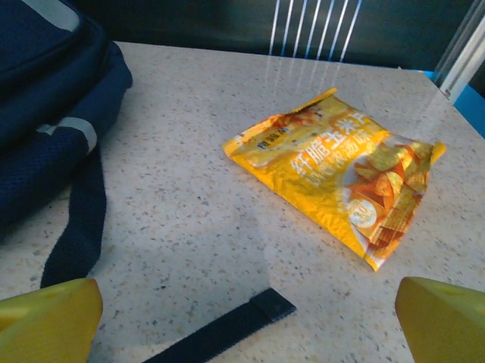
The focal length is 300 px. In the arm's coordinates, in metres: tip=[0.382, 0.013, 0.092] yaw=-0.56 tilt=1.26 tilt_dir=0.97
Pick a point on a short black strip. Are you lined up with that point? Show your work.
Short black strip: pixel (220, 328)
Where the gripper would land if lowered straight down: below the picture
Offset right in the picture ~ -0.006 m
Offset up in the picture ~ 0.017 m
Picture right, in the arm's axes = (cos(yaw), sin(yaw)) = (cos(-0.56), sin(-0.56)) = (0.847, -0.531)
Picture up, in the arm's axes = (-sin(yaw), cos(yaw)) = (0.531, 0.847)
Move = offset right * picture right + offset up * picture up = -0.006 * (0.847, -0.531) + 0.017 * (0.531, 0.847) = (0.004, 0.018) m
Goal = tip + move = (0.382, 0.013) + (0.004, 0.018) = (0.386, 0.031) m
Length of the move = sqrt(0.004**2 + 0.018**2) = 0.018 m
Lined up (within 0.02 m)? 0.018 < 0.02, so yes
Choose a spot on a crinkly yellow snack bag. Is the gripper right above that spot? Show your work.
Crinkly yellow snack bag: pixel (341, 181)
Where the gripper would land if lowered straight down: below the picture
Offset right in the picture ~ 0.075 m
Offset up in the picture ~ 0.113 m
Picture right, in the arm's axes = (cos(yaw), sin(yaw)) = (cos(-0.56), sin(-0.56)) = (0.847, -0.531)
Picture up, in the arm's axes = (-sin(yaw), cos(yaw)) = (0.531, 0.847)
Move = offset right * picture right + offset up * picture up = 0.075 * (0.847, -0.531) + 0.113 * (0.531, 0.847) = (0.124, 0.056) m
Goal = tip + move = (0.382, 0.013) + (0.124, 0.056) = (0.506, 0.069) m
Length of the move = sqrt(0.124**2 + 0.056**2) = 0.136 m
Lined up (within 0.02 m)? 0.136 >= 0.02, so no
